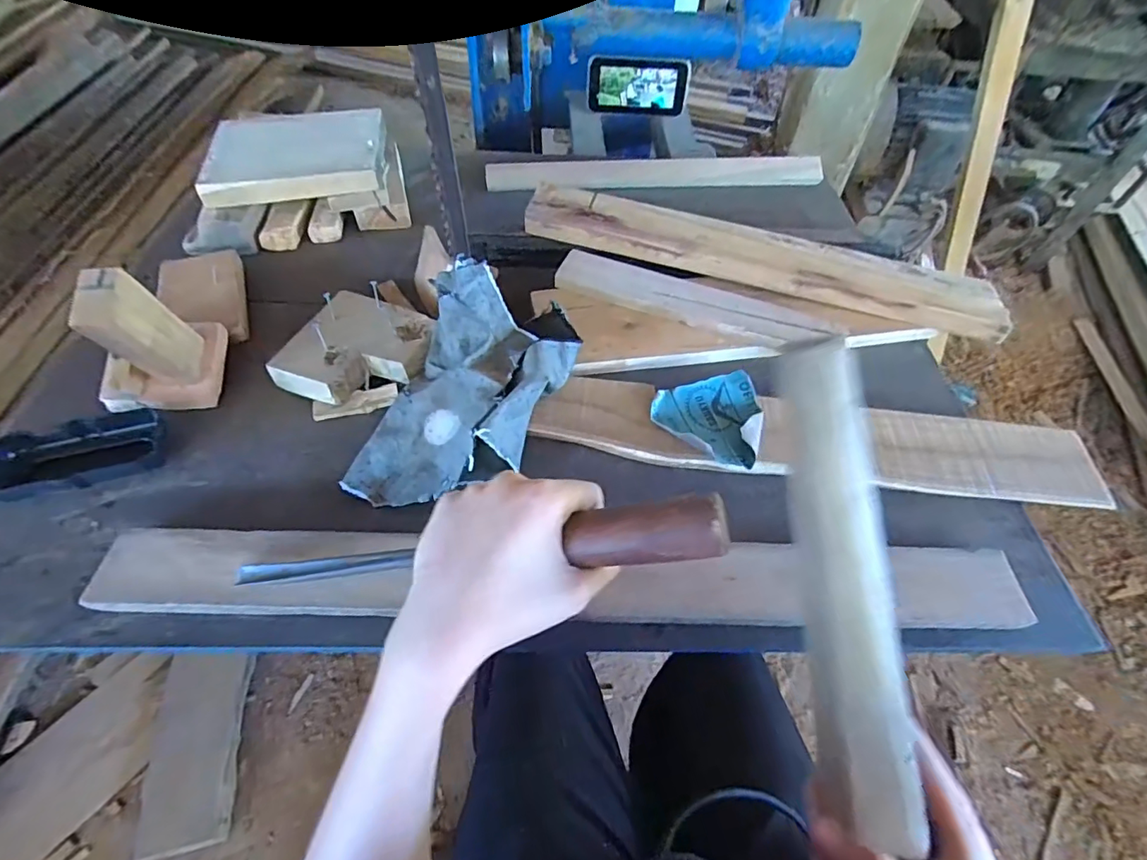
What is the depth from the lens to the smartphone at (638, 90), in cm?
78.8
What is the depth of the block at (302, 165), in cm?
55.9
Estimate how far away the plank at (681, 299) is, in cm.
50.1
